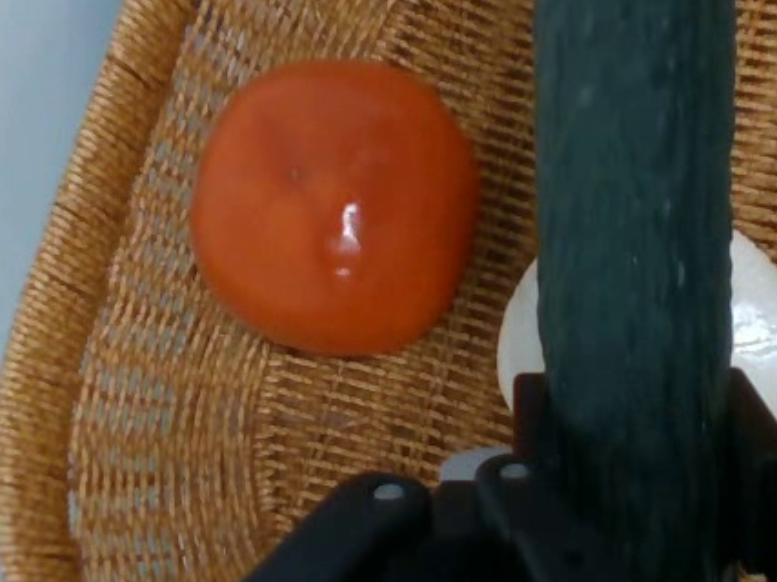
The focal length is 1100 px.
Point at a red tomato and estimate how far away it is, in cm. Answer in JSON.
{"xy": [337, 206], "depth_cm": 29.7}
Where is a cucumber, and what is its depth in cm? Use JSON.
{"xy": [635, 220], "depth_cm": 15.8}
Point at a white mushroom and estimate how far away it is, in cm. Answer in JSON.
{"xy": [770, 330], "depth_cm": 27.9}
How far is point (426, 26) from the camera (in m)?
0.36
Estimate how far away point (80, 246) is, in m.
0.33
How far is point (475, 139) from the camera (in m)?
0.35
